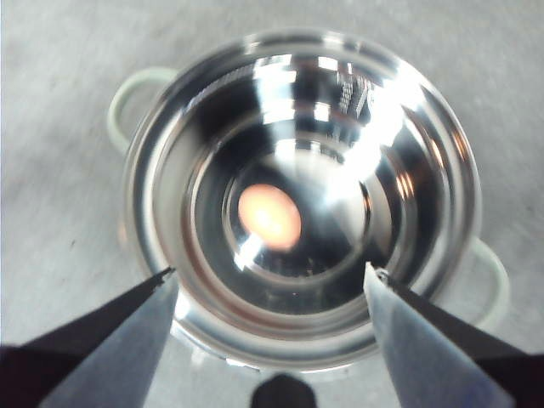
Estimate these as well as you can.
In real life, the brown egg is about 6.7 cm long.
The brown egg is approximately 4.7 cm in width.
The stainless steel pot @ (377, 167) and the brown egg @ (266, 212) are 10.5 cm apart.
